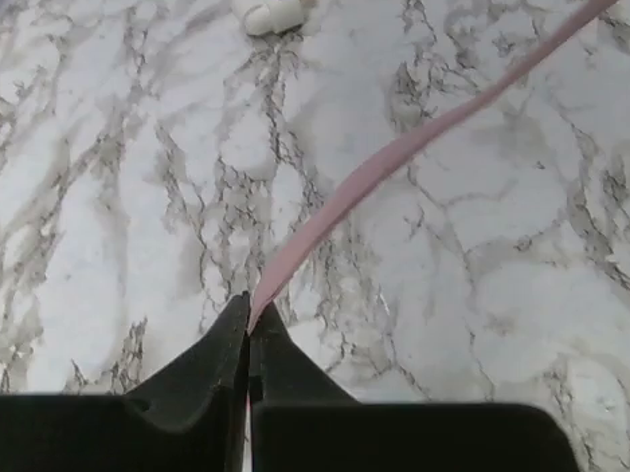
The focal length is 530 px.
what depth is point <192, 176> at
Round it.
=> approximately 43 centimeters
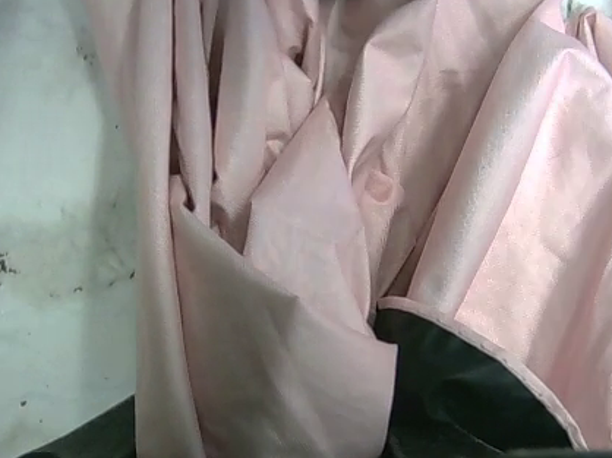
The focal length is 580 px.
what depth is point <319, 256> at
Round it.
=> approximately 9 centimeters
